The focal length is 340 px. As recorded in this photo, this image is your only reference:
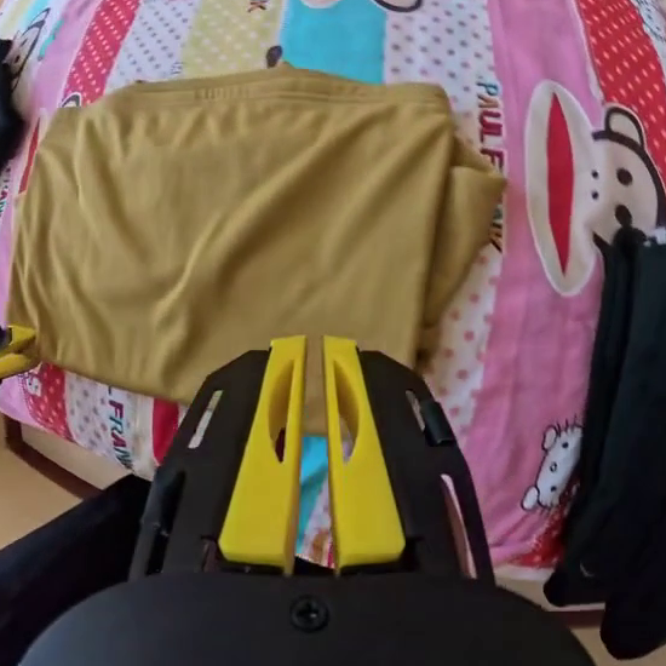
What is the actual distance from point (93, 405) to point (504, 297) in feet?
1.200

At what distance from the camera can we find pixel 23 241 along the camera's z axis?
26.2 cm

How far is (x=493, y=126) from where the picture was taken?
8.91 inches

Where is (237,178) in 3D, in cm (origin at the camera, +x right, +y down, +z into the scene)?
(-7.0, -11.7, 23.6)

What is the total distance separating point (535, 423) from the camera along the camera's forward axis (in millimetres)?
220

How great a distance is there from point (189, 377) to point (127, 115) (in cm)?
25.0

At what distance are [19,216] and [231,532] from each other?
0.419 meters

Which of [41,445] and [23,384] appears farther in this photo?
[41,445]

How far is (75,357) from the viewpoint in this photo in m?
0.261

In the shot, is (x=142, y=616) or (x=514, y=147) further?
(x=514, y=147)

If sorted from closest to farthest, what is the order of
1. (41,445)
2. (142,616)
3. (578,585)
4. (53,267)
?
(142,616), (578,585), (53,267), (41,445)

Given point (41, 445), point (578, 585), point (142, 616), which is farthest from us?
point (41, 445)

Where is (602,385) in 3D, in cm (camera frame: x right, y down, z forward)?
(20.4, 3.6, 21.0)

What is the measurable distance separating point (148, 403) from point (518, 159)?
361 mm

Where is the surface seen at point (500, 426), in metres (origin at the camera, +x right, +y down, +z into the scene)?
(0.120, 0.065, 0.221)

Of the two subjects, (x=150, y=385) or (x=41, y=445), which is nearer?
(x=150, y=385)

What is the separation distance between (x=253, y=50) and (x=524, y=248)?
0.940 feet

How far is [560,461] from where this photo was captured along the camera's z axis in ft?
0.722

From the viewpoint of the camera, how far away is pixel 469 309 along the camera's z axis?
0.228 meters

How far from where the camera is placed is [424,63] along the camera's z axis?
23.3 centimetres

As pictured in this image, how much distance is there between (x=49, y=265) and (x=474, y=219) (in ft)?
1.259

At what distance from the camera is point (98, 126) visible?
248 millimetres

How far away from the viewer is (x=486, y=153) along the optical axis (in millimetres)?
227
